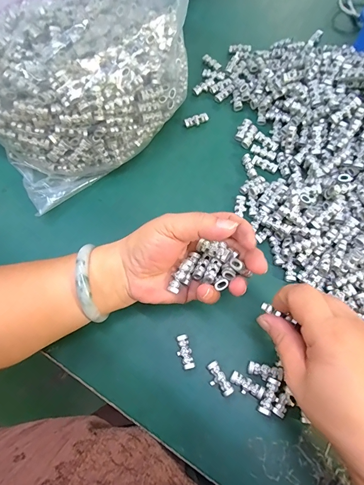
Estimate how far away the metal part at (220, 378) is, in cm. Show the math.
Edge pixels: (208, 364), (229, 396)
Real span ≈ 3.4 cm
Span in pixels = √((229 − 208)² + (396 − 364)²) = 38 px
Focal length ≈ 310 px
Depth = focal length × real span ÷ span in pixels = 310 × 3.4 ÷ 38 = 27.7 cm
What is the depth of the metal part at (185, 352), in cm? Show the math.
Edge pixels: (179, 335), (188, 370)
Real span ≈ 3.3 cm
Span in pixels = √((188 − 179)² + (370 − 335)²) = 36 px
Depth = focal length × real span ÷ span in pixels = 310 × 3.3 ÷ 36 = 28.4 cm
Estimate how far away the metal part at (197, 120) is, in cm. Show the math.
Edge pixels: (183, 124), (208, 117)
Real span ≈ 3.3 cm
Span in pixels = √((208 − 183)² + (124 − 117)²) = 26 px
Depth = focal length × real span ÷ span in pixels = 310 × 3.3 ÷ 26 = 39.3 cm
